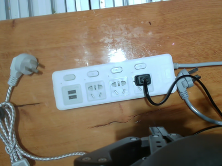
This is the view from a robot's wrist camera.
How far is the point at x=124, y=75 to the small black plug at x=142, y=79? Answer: 0.033 meters
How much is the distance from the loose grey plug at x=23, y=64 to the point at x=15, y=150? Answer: 0.158 meters
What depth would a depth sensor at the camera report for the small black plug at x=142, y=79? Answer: 0.360 meters
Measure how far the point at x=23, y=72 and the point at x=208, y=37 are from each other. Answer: 0.345 meters
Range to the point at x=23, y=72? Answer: 0.383 meters
